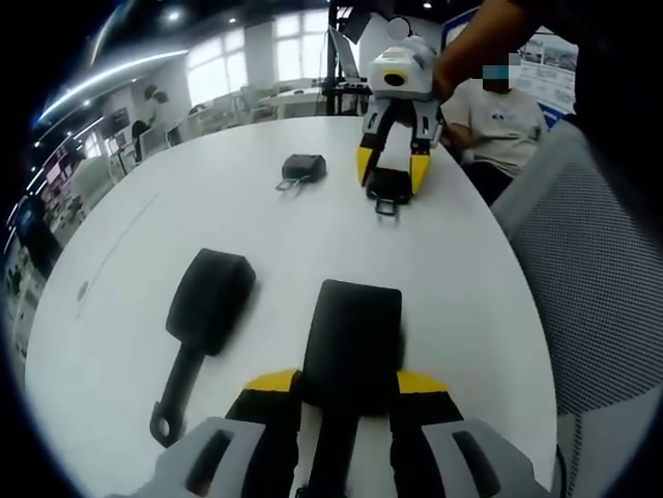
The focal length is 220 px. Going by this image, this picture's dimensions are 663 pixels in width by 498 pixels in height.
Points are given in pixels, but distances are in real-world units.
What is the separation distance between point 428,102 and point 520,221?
0.622 ft

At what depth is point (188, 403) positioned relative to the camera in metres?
0.104

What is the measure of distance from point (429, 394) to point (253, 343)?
118 millimetres

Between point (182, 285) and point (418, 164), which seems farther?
point (418, 164)

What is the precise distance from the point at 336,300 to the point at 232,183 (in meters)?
0.280

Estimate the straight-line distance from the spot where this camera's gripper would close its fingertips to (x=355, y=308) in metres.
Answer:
0.036

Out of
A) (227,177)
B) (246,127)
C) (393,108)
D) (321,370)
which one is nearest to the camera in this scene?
(321,370)

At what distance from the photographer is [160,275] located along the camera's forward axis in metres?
0.178

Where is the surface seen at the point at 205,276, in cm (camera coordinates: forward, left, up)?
(14.1, 10.1, -0.8)

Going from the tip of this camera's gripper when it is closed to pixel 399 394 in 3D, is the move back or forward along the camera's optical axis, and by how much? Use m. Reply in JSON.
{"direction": "back", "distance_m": 0.036}

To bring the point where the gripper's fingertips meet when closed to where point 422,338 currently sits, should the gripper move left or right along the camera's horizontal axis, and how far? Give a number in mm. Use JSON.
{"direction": "right", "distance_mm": 54}

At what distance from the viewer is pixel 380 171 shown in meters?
0.244

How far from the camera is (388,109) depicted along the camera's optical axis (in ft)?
0.750

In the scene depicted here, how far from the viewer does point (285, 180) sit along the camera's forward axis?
0.280 meters

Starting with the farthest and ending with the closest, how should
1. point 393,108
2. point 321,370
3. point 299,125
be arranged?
point 299,125 → point 393,108 → point 321,370

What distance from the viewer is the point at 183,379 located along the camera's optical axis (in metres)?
0.112

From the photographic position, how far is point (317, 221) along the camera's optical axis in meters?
0.225

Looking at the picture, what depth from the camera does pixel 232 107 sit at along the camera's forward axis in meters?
2.751

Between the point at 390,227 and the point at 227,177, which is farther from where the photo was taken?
the point at 227,177

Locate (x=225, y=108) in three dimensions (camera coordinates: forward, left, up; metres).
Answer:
(2.762, 2.086, 2.823)

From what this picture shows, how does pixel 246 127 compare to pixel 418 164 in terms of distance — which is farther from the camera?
pixel 246 127

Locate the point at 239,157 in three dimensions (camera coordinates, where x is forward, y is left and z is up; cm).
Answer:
(37.4, 20.8, 22.2)

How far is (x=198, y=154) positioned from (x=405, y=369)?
2.135ft

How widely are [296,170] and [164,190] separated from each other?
0.306 meters

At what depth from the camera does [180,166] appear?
1.311 ft

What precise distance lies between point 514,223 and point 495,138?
724mm

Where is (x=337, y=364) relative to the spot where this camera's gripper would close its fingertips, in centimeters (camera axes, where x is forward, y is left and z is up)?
(-1.8, 0.6, 1.1)
